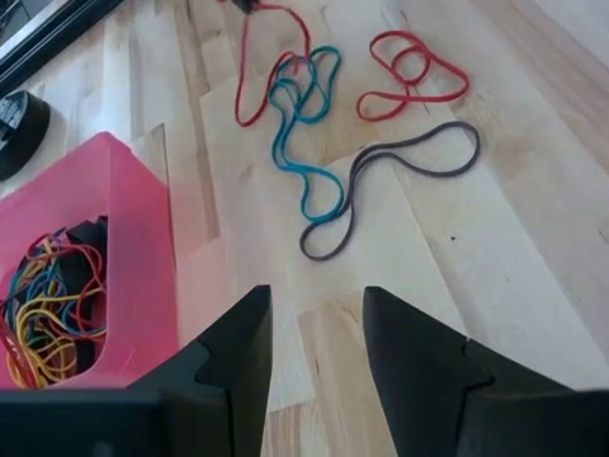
What distance separates the spot at pixel (71, 183) from the camera? Reply in plain English.
Answer:
Maybe 34.1 centimetres.
Between the spot at pixel (246, 116) and the spot at pixel (475, 304), which is further from where the shot was taken? Reply in plain English.
Answer:
Probably the spot at pixel (246, 116).
How far off is the spot at pixel (579, 276) from whoever took this picture? Reply in plain English.
Answer:
About 19.4 centimetres from the camera.
Quick one: the spot at pixel (536, 329) nearer the lens than the spot at pixel (81, 319)? Yes or no?
Answer:
Yes
